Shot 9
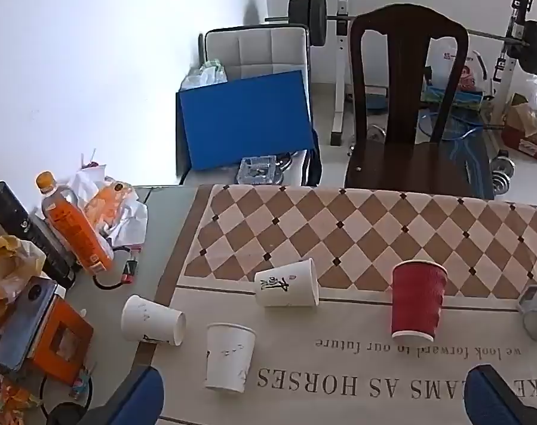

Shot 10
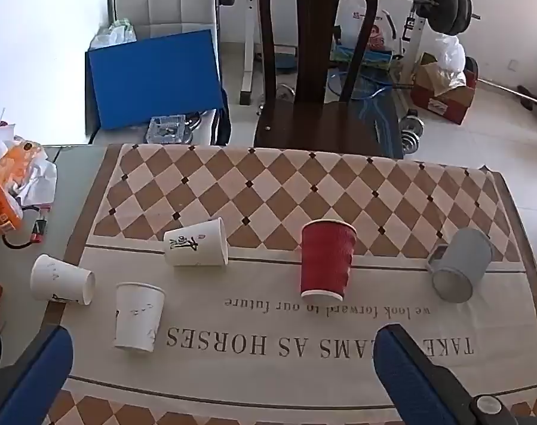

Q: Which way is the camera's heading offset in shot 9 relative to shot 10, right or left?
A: Left.
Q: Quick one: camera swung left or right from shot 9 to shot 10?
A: Right.
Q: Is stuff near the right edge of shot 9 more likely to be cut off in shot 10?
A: No.
